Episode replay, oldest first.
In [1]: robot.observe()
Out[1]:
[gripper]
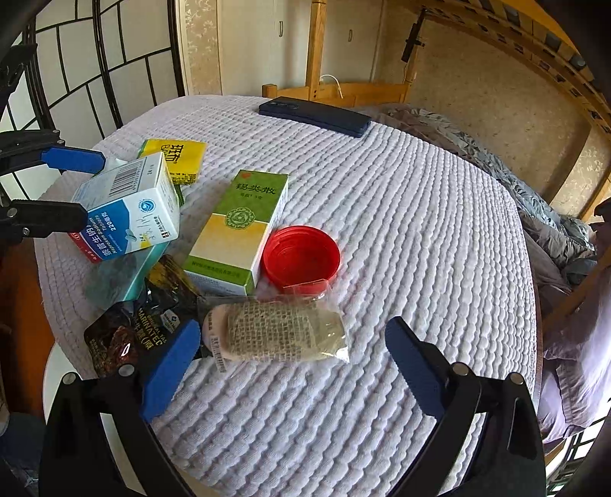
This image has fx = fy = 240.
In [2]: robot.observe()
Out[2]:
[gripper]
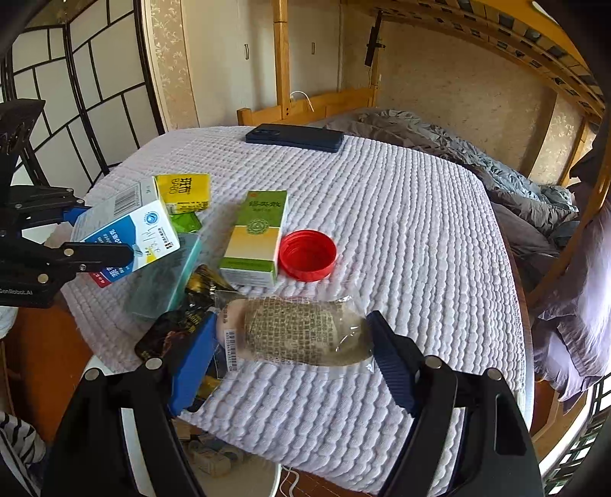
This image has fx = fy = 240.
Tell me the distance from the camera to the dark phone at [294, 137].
33.2 centimetres
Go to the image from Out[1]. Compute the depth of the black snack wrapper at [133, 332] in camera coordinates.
10.6 centimetres
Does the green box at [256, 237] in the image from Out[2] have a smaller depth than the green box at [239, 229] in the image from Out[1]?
Nope
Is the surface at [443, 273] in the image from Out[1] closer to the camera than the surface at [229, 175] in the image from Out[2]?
Yep
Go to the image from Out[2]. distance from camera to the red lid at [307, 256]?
19.7 centimetres
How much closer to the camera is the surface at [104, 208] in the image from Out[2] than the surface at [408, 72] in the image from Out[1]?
128.5 centimetres
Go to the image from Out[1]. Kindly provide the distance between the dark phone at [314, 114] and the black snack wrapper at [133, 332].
31.3 centimetres
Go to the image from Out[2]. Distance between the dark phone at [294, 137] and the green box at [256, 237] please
22.8 centimetres
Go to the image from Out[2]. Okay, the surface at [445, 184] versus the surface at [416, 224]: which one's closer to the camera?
The surface at [416, 224]
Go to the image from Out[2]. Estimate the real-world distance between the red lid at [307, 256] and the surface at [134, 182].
31.4 centimetres
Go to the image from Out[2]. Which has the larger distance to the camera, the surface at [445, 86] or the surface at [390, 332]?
The surface at [445, 86]
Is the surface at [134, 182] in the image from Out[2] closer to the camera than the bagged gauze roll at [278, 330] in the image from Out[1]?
Nope
